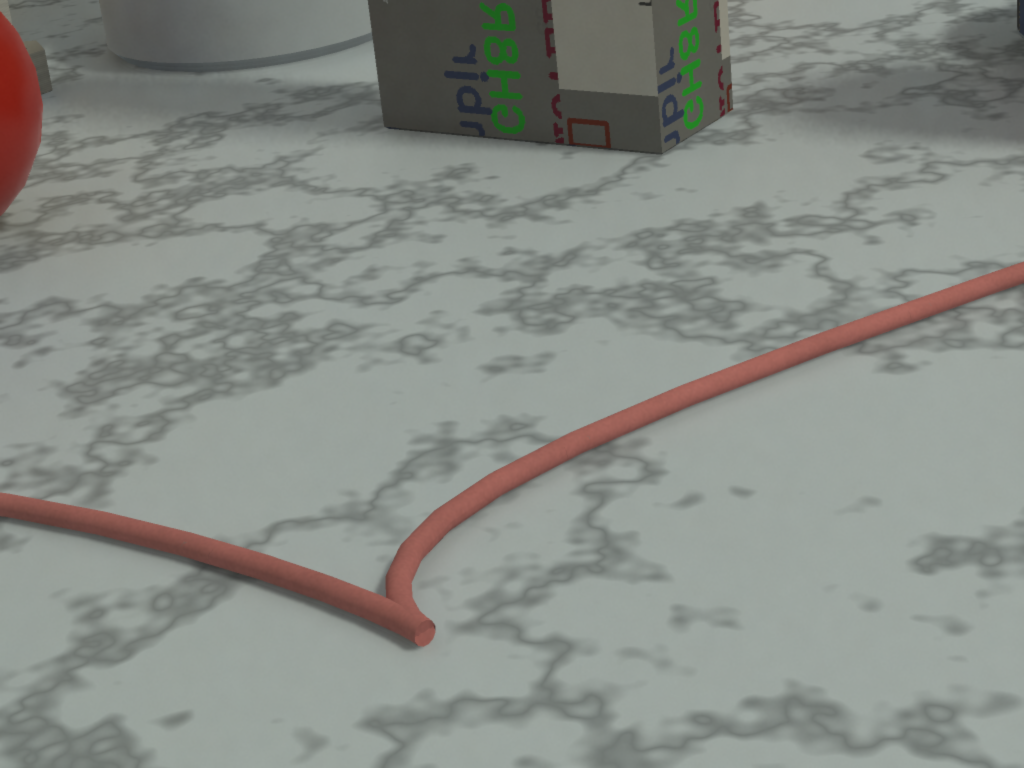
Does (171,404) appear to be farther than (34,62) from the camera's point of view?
No

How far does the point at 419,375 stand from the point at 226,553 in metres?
0.080

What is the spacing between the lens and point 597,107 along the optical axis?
0.511m

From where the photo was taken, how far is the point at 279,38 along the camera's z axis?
62.7cm

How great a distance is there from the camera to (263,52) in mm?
628

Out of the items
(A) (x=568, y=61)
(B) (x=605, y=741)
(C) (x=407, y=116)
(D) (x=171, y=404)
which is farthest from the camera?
(C) (x=407, y=116)

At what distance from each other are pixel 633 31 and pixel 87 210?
0.485 ft

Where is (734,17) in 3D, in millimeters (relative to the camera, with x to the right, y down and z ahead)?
(71, -117, 631)

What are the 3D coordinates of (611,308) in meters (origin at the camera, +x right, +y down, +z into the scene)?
(0.021, -0.016, 0.414)

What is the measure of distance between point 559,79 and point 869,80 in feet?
0.310

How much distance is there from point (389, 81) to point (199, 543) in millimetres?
246

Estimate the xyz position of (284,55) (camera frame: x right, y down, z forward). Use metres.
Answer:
(-0.072, -0.105, 0.630)

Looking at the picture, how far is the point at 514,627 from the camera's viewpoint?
0.983 ft

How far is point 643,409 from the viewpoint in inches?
14.09

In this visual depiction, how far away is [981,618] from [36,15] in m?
0.542

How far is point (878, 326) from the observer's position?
38.5cm

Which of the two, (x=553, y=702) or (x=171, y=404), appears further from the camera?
(x=171, y=404)

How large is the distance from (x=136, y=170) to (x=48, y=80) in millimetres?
106

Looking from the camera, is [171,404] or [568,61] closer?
[171,404]

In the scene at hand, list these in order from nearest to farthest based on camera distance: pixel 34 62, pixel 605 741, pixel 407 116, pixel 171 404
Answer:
pixel 605 741
pixel 171 404
pixel 407 116
pixel 34 62

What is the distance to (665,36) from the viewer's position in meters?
0.499

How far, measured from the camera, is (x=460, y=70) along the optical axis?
0.531 m

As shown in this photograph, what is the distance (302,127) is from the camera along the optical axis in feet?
1.851
